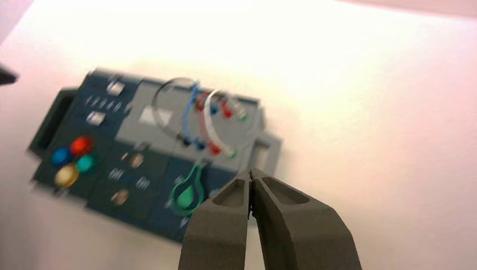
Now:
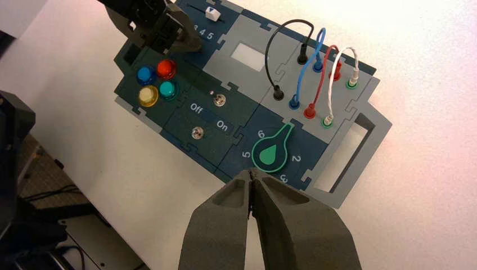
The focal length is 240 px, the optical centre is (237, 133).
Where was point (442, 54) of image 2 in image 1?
[313, 76]
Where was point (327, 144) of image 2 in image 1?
[235, 172]
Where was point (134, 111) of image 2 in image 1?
[56, 191]
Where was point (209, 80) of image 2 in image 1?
[124, 144]
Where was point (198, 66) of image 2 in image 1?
[112, 134]
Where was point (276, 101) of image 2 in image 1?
[186, 147]
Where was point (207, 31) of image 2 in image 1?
[115, 102]
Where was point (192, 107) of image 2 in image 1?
[113, 173]
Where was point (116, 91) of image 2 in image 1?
[35, 178]
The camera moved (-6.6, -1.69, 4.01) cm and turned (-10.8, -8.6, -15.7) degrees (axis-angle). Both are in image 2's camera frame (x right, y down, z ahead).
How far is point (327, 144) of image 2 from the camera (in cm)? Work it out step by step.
Same point in image 1: (235, 172)
Lens distortion: small
Corrected for the turn = (235, 172) rotated by (10.8, 8.6, 15.7) degrees = (266, 130)
Shift in x = 266 - 327 = -61 px
Pixels from centre = 266 - 237 = 29 px
Depth = (focal length · move right - pixels from centre · move ahead) / shift = (240 · (-6.6) - 29 · 4.01) / (-61) = (-1584 - 116.29) / (-61) = -1700.29 / (-61) = 27.9 cm
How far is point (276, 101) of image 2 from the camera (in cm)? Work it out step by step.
Same point in image 1: (186, 147)
Lens distortion: small
Corrected for the turn = (186, 147) rotated by (10.8, 8.6, 15.7) degrees = (226, 93)
Shift in x = 226 - 276 = -50 px
Pixels from centre = 226 - 237 = -11 px
Depth = (focal length · move right - pixels from centre · move ahead) / shift = (240 · (-6.6) - (-11) · 4.01) / (-50) = (-1584 - (-44.11)) / (-50) = -1539.89 / (-50) = 30.8 cm
